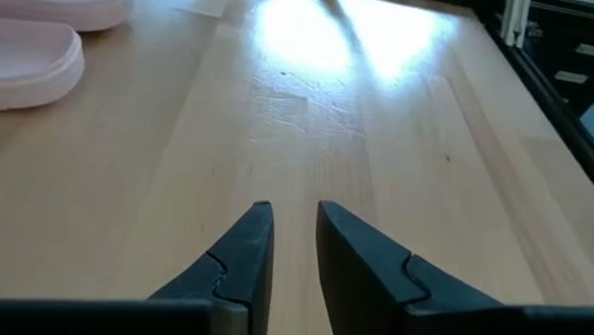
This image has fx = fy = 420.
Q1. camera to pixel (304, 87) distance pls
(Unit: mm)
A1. 360 mm

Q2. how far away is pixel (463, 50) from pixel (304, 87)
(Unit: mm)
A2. 229 mm

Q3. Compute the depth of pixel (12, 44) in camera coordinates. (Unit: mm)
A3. 288 mm

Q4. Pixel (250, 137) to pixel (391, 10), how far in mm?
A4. 330 mm

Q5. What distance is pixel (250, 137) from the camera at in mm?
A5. 297 mm

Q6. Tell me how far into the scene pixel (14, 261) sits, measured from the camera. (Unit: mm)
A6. 192 mm

